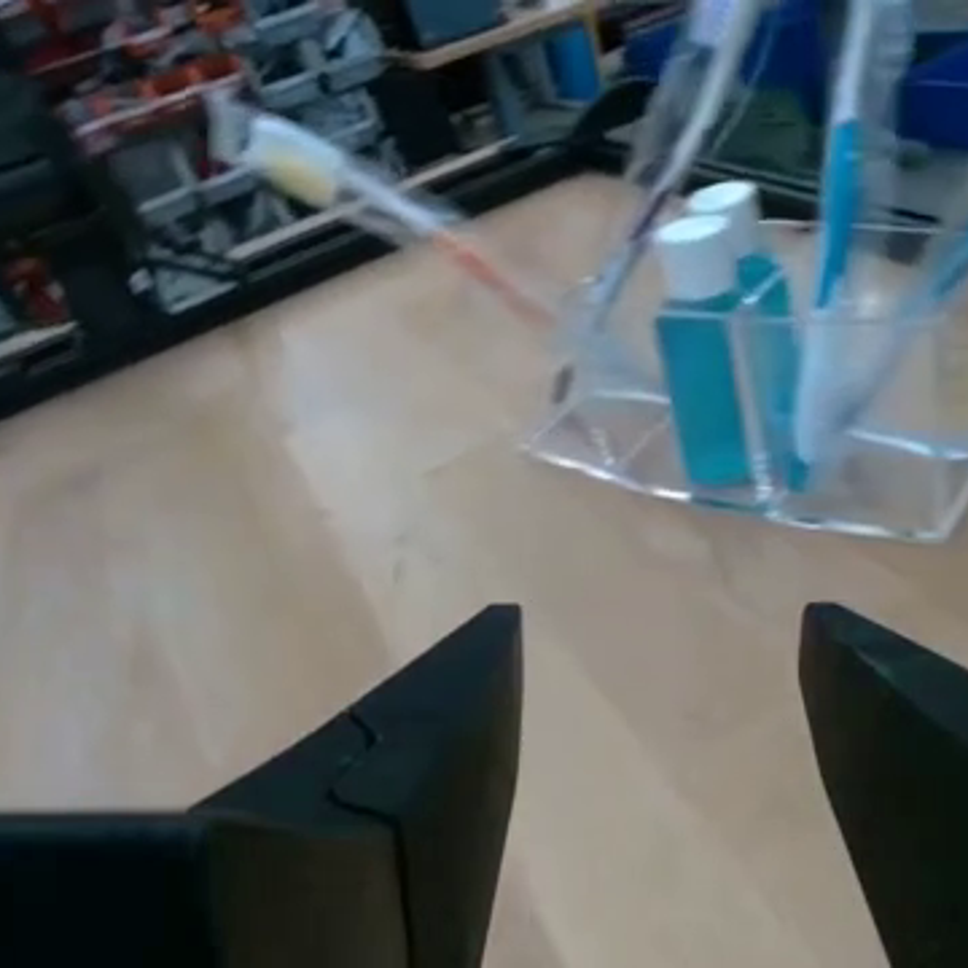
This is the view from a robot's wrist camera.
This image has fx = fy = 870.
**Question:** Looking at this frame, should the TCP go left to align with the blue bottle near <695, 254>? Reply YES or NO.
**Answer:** NO

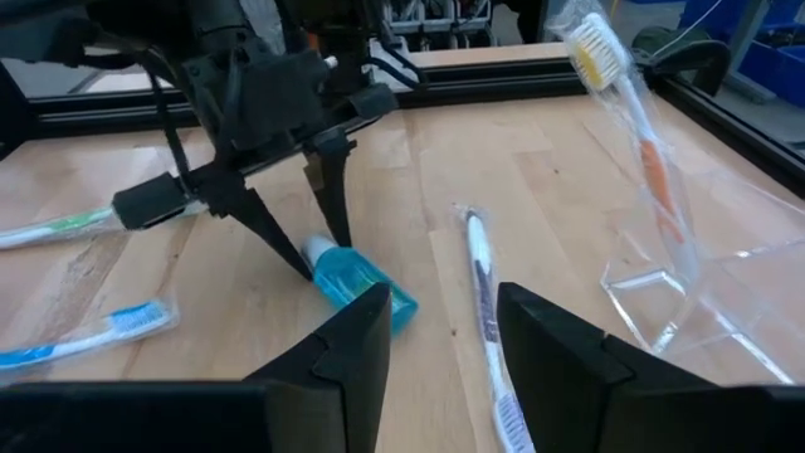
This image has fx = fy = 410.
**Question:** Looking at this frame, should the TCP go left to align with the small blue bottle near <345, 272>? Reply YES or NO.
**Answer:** YES

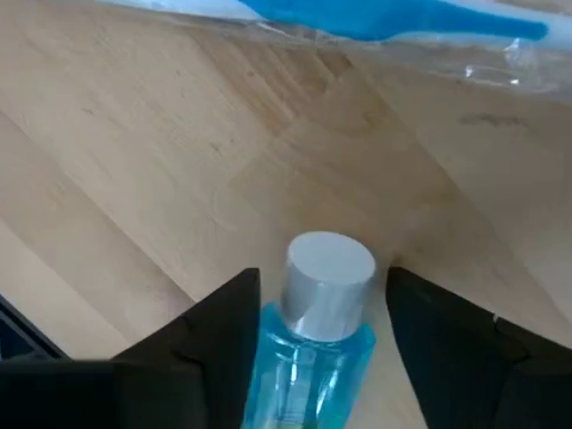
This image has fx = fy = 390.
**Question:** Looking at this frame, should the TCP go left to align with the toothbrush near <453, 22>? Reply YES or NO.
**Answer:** NO

